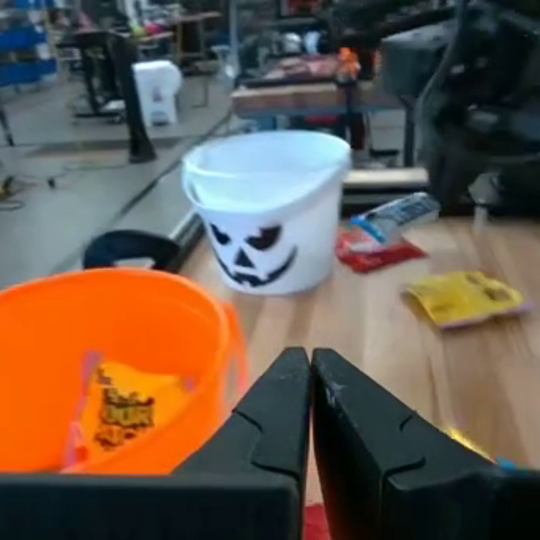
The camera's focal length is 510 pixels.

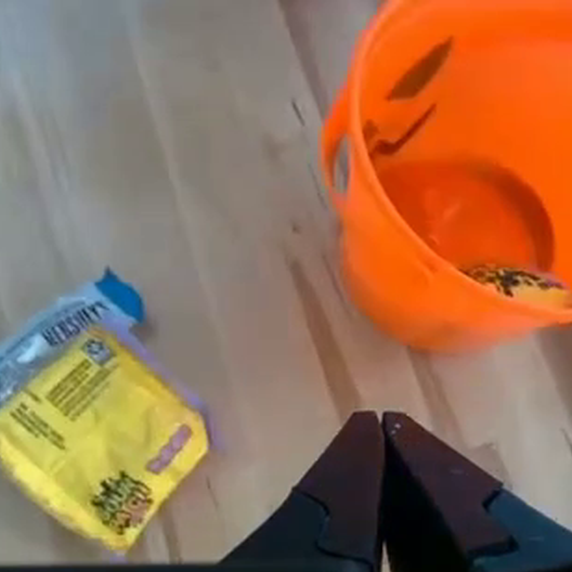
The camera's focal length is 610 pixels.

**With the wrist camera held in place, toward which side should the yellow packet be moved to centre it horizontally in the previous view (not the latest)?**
left

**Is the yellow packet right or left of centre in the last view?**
left

